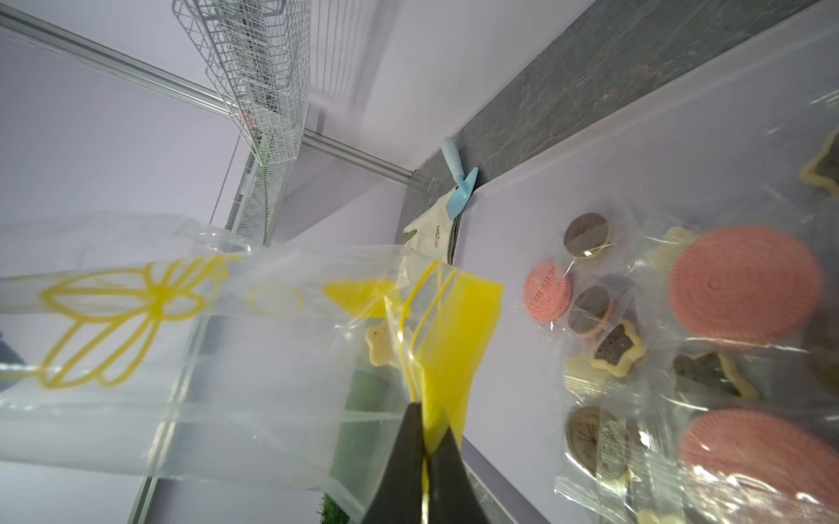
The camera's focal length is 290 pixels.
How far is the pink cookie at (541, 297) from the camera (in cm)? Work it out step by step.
Actual size ≈ 4.1 cm
Opposite edges: (528, 311), (563, 275)
Apparent size = √((563 - 528)² + (311 - 275)²) = 50 px
Depth = focal length · actual size / apparent size = 290 · 4.1 / 50 = 23.8 cm
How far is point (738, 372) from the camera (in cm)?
12.7
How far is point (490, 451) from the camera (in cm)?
25.3
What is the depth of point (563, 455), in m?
0.19
